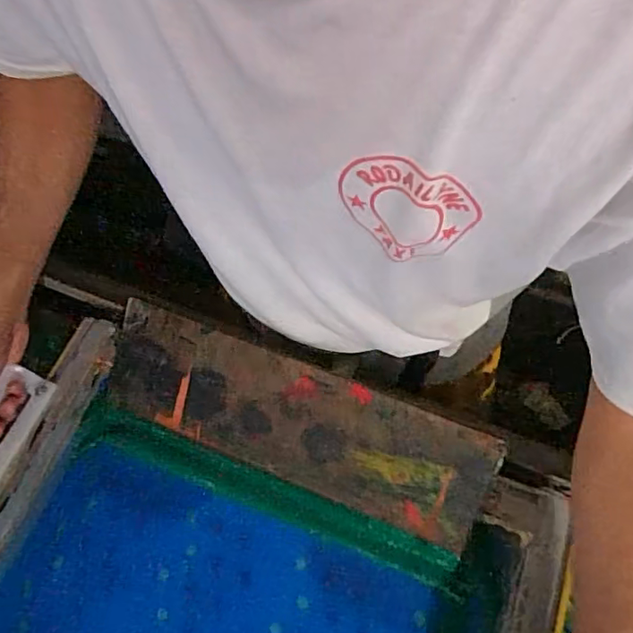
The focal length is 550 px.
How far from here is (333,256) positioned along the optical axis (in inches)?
15.00

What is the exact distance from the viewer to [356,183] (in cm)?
29.0

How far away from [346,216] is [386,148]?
0.236ft

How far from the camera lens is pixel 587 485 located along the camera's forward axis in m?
0.382

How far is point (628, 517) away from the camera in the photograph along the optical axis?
34.5 centimetres

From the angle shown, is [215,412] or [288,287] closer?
[288,287]

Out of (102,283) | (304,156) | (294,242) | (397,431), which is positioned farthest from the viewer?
(102,283)

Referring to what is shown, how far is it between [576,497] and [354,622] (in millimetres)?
229

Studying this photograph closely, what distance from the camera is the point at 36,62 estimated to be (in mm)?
405

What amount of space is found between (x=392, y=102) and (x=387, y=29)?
0.031 meters

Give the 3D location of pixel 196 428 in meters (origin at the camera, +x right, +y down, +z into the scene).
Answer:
(-0.119, 0.110, 0.544)

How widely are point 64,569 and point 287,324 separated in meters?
0.312

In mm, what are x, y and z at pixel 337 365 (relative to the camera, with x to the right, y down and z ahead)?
(20, 50, 566)

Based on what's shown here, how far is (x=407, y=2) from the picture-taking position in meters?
0.197

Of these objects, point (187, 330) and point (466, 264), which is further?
point (187, 330)

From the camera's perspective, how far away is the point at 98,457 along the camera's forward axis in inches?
21.78

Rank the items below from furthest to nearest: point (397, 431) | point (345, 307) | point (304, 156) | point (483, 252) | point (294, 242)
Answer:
point (397, 431) → point (345, 307) → point (294, 242) → point (483, 252) → point (304, 156)

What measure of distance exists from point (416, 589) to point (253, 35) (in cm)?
46.8

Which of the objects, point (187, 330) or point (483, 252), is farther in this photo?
point (187, 330)

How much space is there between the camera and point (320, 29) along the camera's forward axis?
8.53 inches

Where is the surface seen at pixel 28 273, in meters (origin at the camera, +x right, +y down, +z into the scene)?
(-0.266, -0.040, 0.502)

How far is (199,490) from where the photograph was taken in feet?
1.774
